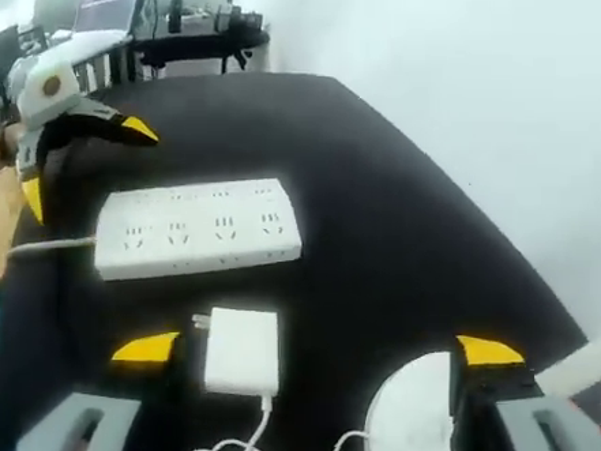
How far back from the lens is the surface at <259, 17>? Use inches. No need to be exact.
about 44 in

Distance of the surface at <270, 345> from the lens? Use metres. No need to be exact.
about 0.20 m

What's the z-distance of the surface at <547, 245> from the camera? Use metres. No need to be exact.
about 0.30 m

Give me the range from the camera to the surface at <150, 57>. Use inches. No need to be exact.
about 41 in

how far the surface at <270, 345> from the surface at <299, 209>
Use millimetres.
about 182 mm

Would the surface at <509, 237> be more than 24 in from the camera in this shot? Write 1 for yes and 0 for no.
0

